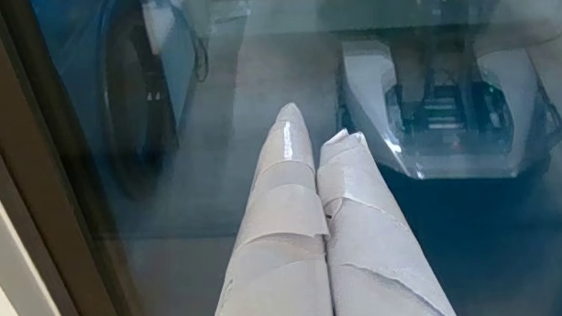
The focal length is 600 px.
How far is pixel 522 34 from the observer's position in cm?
66.4

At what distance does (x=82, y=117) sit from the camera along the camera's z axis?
76.7 cm

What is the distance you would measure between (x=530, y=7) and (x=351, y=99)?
21.7 centimetres

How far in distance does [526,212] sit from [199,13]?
522mm

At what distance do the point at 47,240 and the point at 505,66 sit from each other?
2.234 feet

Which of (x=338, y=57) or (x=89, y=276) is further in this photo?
(x=89, y=276)

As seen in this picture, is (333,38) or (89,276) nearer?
(333,38)

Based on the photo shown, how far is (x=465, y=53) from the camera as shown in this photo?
0.681m

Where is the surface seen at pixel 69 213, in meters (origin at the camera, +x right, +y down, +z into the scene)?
(-0.313, 0.084, 0.865)

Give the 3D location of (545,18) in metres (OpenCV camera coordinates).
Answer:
(0.281, -0.147, 0.649)

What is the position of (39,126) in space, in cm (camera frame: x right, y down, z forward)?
(-31.0, -3.9, 75.7)

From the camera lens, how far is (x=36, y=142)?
769mm

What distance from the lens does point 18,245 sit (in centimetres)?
85.3

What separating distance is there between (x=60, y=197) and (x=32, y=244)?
0.095 m

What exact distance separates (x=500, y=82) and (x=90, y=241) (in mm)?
635

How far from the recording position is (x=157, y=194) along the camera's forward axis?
0.854 meters

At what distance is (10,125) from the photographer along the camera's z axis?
2.464 ft

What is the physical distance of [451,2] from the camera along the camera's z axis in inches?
25.27

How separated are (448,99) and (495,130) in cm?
7.9

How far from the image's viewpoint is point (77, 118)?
2.516 ft
